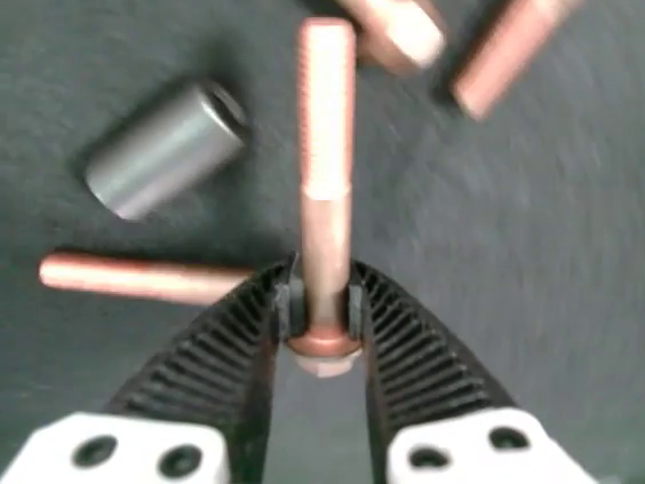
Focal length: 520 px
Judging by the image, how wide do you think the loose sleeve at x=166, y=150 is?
The span of the loose sleeve at x=166, y=150 from edge to edge is 1.8 cm.
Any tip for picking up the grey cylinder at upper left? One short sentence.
Grip it across its curved sides, square to its length, and close gently so it doesn't roll away.
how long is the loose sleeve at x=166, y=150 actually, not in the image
The span of the loose sleeve at x=166, y=150 along its longest direction is 3.8 cm.
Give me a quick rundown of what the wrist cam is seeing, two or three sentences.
The gripper's two black ribbed fingers are holding a copper-coloured bolt near its head, with the threaded end pointing to the top of the image. A grey metal cylinder with an open end and a few more copper-coloured parts lie around it on a dark surface. The image is a bit blurry, and some parts are cut off by the top edge.
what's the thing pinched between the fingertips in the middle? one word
Bolt
